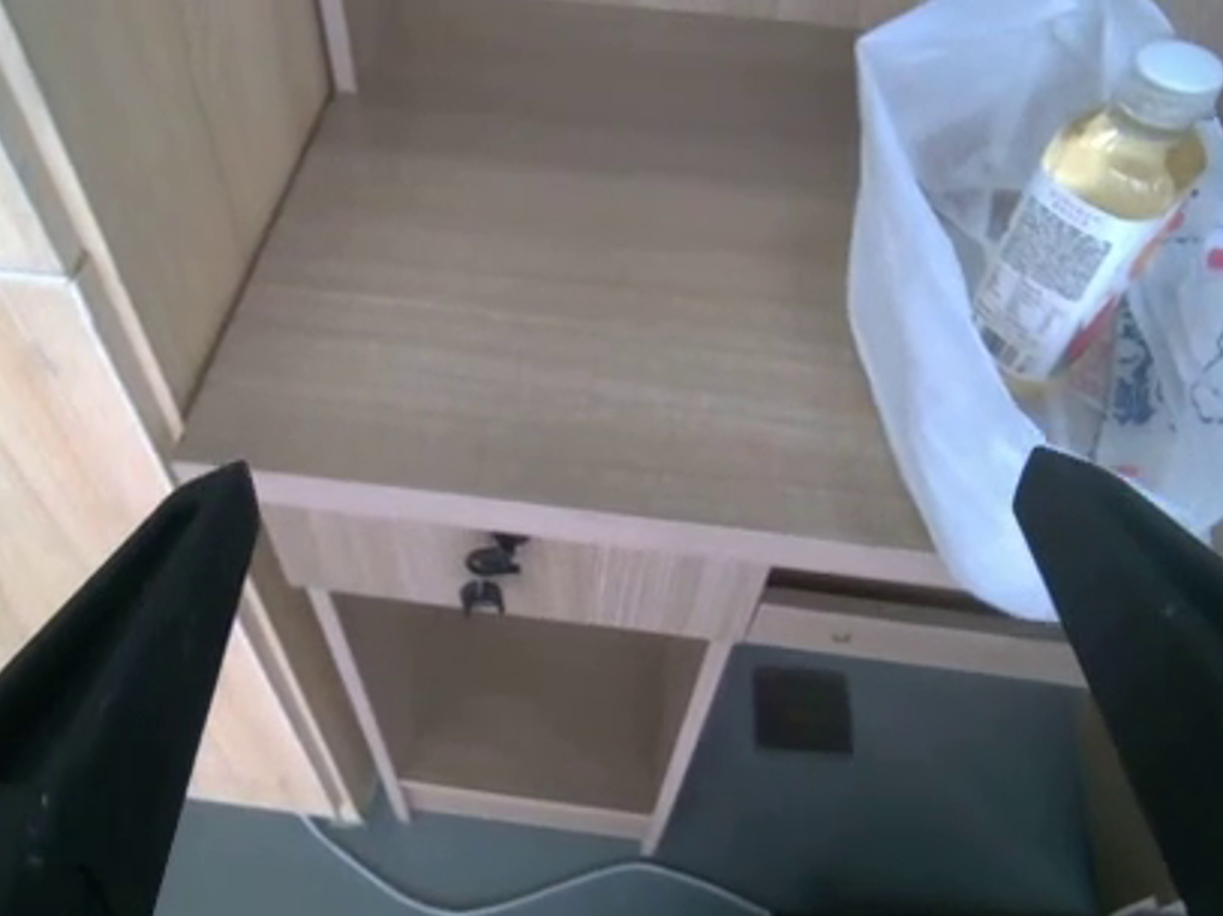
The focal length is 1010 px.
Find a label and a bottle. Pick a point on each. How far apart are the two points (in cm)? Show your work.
Label: at (1071, 244), depth: about 45.9 cm
Bottle: at (1125, 157), depth: about 42.8 cm
Gap across the image: about 3.0 cm
Depth gap = 45.9 - 42.8 = 3.1 cm
Total distance = sqrt(gap across the image^2 + depth gap^2) = sqrt(3.0^2 + 3.1^2) = 4.3 cm
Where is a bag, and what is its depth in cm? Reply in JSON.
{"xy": [999, 61], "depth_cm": 55.8}
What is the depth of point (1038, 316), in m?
0.493
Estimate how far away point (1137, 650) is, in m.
0.103
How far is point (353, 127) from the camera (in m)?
0.652
